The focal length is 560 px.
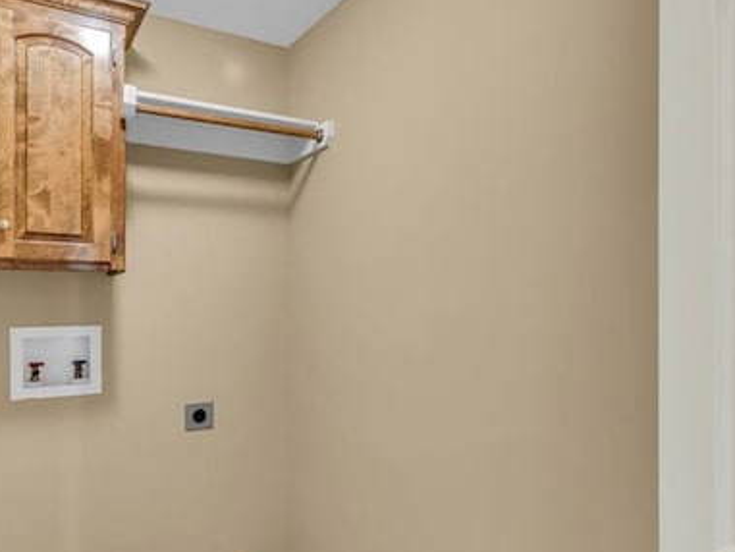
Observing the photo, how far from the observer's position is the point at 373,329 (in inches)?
79.7

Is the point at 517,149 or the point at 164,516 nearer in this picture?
the point at 517,149

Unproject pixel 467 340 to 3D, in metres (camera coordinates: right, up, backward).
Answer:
(0.28, -0.19, -1.62)

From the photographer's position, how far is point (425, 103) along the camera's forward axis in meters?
1.81

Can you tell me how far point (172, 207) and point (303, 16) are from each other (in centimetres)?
94

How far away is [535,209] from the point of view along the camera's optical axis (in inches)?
57.2

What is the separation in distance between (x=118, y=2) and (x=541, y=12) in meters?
1.34

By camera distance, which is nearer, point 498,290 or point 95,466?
point 498,290

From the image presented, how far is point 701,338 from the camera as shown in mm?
730

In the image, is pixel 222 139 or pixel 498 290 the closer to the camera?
pixel 498 290

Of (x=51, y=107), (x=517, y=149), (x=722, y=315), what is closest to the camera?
(x=722, y=315)

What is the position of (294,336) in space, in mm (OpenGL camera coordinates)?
(-338, -280, -2529)

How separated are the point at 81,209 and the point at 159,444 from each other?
1.02 meters

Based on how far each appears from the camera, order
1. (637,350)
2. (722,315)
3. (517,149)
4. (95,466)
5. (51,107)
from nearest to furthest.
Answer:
1. (722,315)
2. (637,350)
3. (517,149)
4. (51,107)
5. (95,466)

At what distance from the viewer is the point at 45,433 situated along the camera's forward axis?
2028 millimetres

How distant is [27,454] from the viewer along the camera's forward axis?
6.53ft

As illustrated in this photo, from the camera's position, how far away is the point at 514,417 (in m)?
1.47

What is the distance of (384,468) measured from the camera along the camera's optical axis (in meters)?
1.93

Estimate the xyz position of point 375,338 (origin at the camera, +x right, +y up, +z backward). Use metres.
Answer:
(0.02, -0.23, -2.01)

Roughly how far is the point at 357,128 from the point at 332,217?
1.17 feet

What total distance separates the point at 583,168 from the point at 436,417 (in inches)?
32.3

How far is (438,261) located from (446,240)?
70 millimetres

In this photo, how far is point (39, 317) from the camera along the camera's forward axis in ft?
6.69
